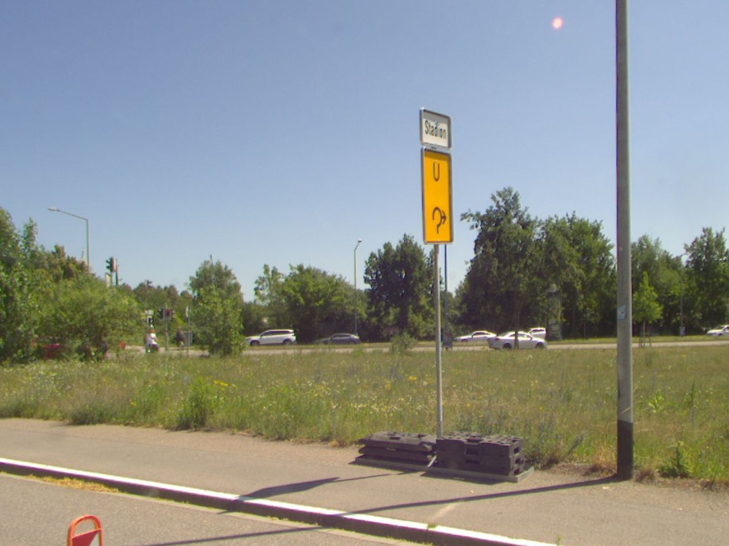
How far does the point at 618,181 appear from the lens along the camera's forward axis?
6.33 meters

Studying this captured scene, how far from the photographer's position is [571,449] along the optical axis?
693 cm

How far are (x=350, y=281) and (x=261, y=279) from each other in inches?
414

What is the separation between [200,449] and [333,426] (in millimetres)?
1649

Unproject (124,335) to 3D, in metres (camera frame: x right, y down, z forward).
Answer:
(-9.40, 2.39, 26.98)

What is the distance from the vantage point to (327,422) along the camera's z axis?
917 cm

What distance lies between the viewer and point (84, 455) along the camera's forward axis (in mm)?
8156

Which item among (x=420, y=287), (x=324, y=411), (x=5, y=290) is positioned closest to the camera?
(x=324, y=411)

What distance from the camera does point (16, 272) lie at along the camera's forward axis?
2558 centimetres

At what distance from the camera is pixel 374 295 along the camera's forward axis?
235 ft

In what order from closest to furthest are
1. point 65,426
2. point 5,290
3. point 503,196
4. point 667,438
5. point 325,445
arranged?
point 667,438
point 325,445
point 65,426
point 5,290
point 503,196

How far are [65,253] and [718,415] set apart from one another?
74.7 metres

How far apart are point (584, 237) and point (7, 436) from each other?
68.2 metres

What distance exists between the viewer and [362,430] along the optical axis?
8.45m

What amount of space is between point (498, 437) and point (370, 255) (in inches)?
2509

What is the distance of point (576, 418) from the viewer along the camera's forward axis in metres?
9.52

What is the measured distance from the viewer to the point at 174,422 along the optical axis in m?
10.1

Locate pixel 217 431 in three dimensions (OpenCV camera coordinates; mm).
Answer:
(-2052, 2132, 9436)

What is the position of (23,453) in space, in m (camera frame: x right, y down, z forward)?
(-4.17, 2.14, 8.37)

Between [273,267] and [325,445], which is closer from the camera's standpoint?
[325,445]

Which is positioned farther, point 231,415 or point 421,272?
point 421,272

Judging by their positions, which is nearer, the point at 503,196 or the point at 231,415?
the point at 231,415

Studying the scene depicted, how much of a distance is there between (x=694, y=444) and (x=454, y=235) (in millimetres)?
3529
